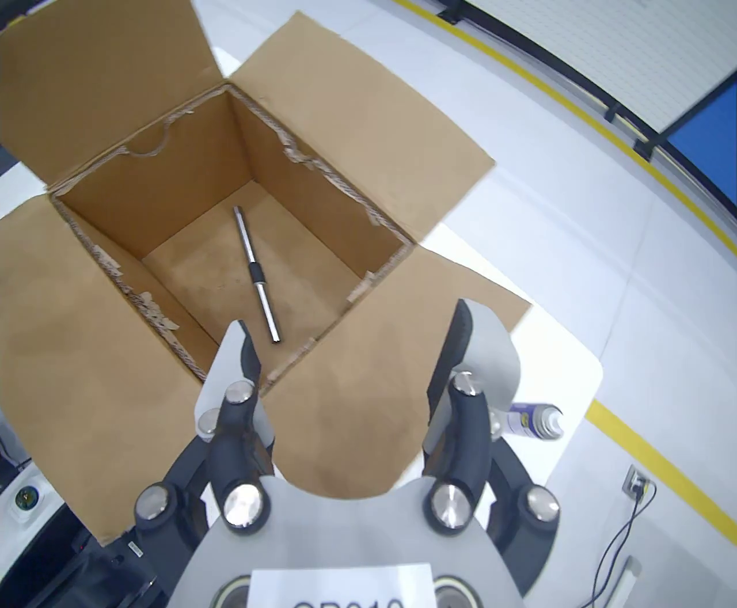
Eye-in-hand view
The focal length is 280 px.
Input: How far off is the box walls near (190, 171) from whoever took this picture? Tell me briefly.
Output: In camera coordinates, the box walls near (190, 171) has a depth of 36.9 centimeters.
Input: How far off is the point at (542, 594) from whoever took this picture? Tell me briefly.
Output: In camera coordinates, the point at (542, 594) has a depth of 82.5 centimeters.
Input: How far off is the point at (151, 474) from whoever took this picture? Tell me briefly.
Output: In camera coordinates, the point at (151, 474) has a depth of 20.0 centimeters.
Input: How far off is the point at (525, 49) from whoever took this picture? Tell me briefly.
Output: In camera coordinates, the point at (525, 49) has a depth of 154.7 centimeters.
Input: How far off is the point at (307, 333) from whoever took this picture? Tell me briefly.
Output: In camera coordinates, the point at (307, 333) has a depth of 40.4 centimeters.
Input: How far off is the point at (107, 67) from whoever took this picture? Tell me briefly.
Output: In camera coordinates, the point at (107, 67) has a depth of 23.3 centimeters.
